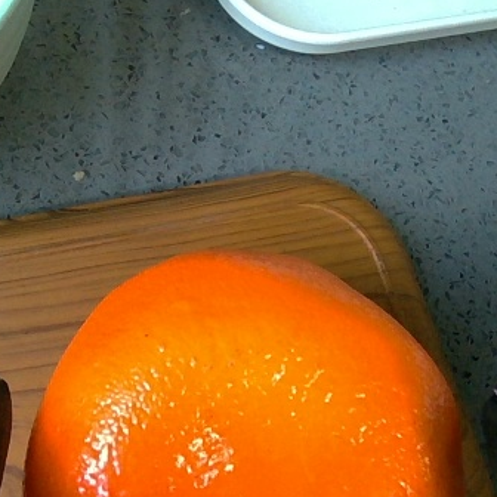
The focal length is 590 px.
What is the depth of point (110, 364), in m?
0.08
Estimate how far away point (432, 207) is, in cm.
17.9
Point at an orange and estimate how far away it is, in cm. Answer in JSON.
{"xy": [244, 450], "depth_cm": 7.7}
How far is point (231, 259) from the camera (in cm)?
9.3
